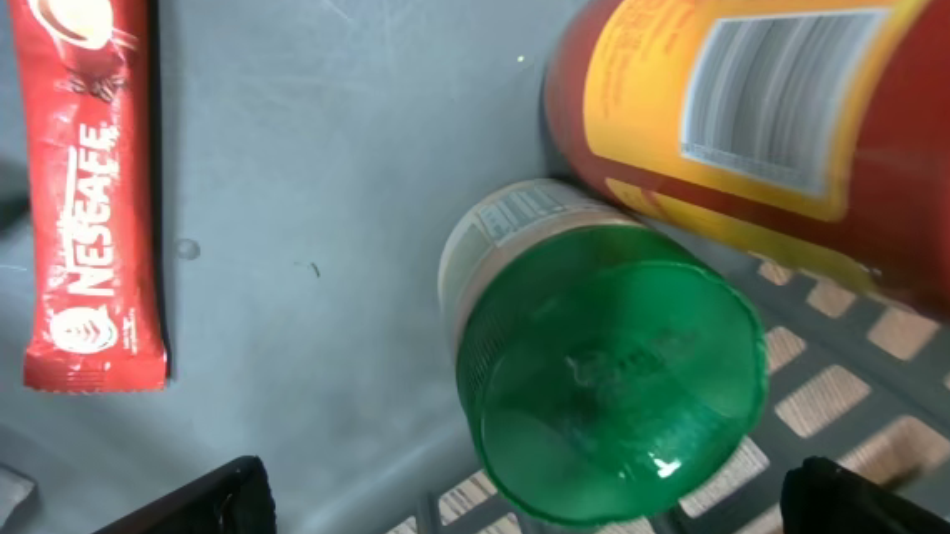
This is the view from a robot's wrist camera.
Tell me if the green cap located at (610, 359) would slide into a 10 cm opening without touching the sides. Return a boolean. true
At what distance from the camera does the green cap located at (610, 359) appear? around 10.7 cm
